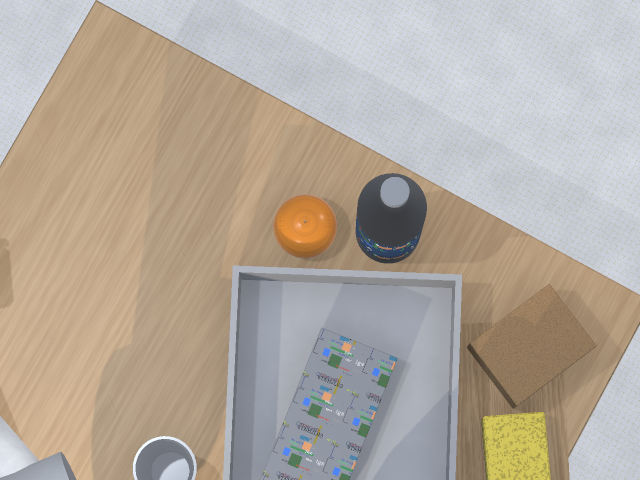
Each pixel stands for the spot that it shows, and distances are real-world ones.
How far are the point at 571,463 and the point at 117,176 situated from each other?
96.3 centimetres

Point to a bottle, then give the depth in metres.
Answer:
(390,217), 2.463 metres

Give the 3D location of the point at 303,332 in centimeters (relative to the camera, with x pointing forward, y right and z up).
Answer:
(267.7, -1.9, -10.7)

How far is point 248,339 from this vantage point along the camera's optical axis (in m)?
2.677

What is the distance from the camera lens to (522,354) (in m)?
2.616

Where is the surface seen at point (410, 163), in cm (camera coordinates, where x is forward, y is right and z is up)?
(340.5, 13.4, 11.3)

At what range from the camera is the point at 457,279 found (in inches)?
102.85

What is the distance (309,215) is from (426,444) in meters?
0.297

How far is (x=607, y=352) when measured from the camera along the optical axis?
105.34 inches

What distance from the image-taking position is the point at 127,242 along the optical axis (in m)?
2.696

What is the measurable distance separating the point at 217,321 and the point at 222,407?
0.328ft

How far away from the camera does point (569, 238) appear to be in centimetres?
338.9

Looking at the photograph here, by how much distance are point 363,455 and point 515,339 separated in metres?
0.222

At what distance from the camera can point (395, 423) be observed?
8.736 ft

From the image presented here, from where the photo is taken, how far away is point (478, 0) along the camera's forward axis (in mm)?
3438
